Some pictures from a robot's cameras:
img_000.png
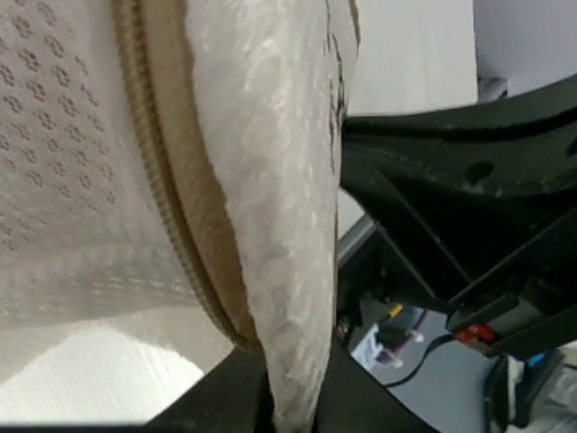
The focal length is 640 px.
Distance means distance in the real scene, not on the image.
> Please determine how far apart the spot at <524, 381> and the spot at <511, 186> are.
Approx. 95.0 centimetres
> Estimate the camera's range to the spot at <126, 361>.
Approx. 33.8 centimetres
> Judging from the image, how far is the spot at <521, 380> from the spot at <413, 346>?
Approx. 47.8 centimetres
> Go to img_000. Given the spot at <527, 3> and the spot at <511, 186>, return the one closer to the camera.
The spot at <511, 186>
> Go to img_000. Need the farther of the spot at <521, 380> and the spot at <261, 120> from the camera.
The spot at <521, 380>
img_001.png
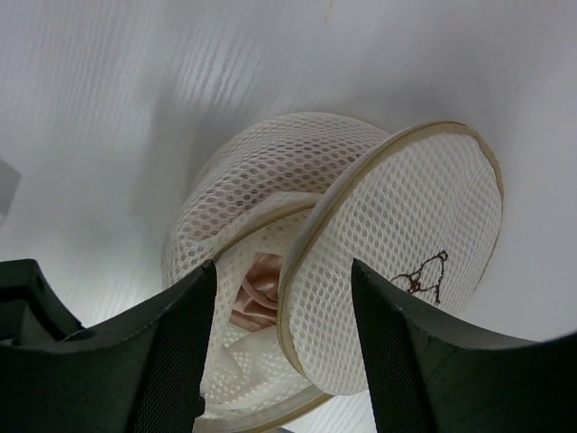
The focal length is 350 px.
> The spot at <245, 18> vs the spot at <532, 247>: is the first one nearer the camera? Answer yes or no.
Yes
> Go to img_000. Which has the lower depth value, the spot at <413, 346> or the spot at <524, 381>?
The spot at <413, 346>
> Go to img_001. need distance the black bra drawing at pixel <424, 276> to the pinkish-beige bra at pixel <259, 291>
Approx. 9.4 centimetres
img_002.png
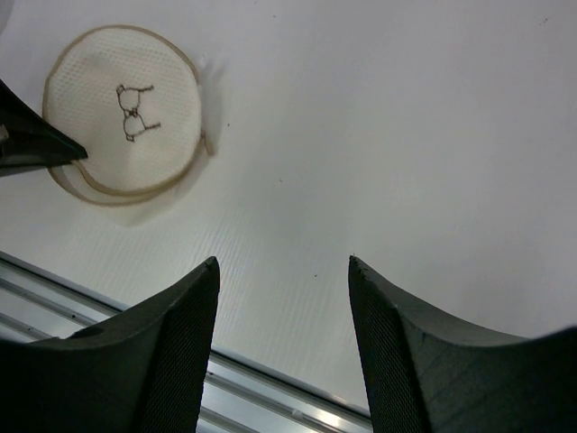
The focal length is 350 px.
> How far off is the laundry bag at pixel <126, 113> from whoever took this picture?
Approx. 35.9 centimetres
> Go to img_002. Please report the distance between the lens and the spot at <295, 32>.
Approx. 37.9 centimetres
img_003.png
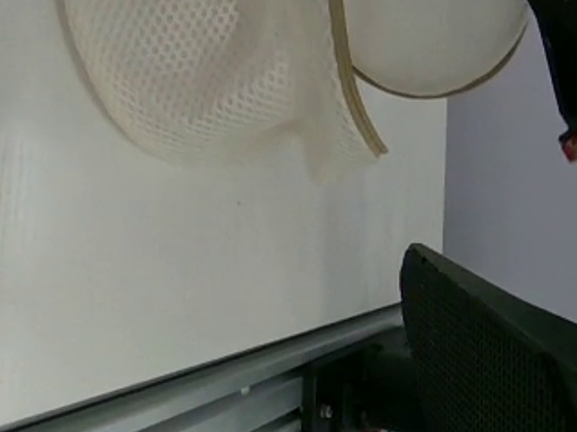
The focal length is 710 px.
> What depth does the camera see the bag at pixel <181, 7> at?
Approx. 32.3 centimetres
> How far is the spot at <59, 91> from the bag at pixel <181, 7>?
Approx. 7.0 centimetres
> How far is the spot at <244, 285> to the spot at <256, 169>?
Approx. 7.4 centimetres
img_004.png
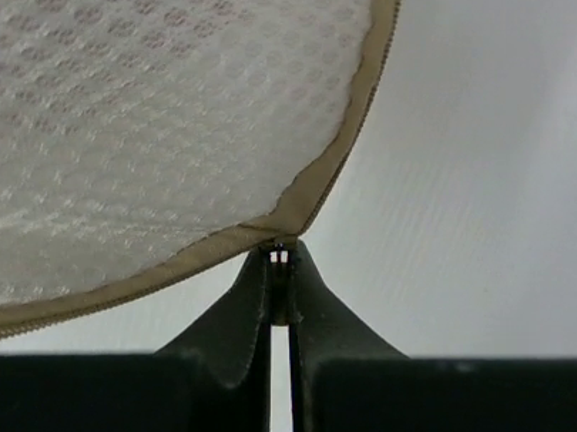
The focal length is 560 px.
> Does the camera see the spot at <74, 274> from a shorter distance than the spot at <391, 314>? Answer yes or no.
Yes
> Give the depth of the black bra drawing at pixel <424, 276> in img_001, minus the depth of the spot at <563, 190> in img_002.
-12.1 centimetres
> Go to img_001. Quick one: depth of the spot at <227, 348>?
Approx. 21.0 centimetres
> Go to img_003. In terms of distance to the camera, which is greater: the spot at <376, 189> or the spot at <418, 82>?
The spot at <376, 189>
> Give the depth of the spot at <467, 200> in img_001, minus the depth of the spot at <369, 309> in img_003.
-43.9 centimetres
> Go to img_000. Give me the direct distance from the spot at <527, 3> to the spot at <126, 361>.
Approx. 54.8 centimetres
